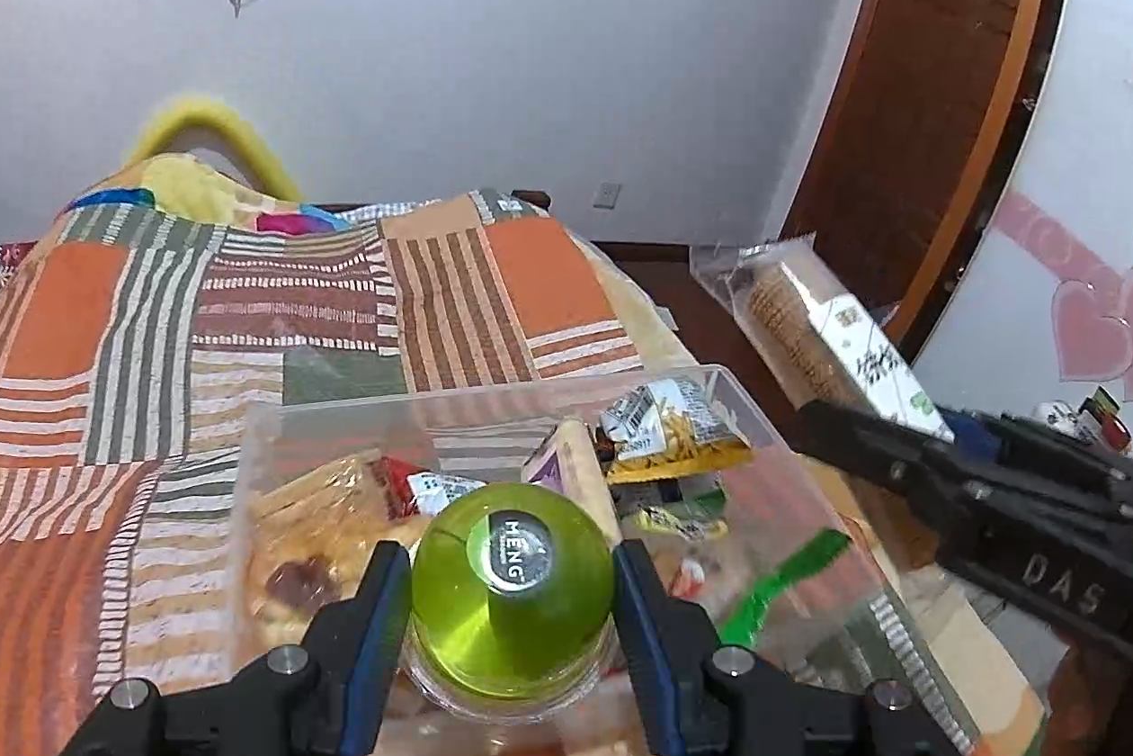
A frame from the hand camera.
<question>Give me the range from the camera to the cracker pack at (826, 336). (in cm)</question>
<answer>14.3</answer>
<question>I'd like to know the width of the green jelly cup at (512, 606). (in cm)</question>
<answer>4.1</answer>
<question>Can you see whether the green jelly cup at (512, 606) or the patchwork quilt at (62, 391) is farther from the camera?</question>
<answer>patchwork quilt</answer>
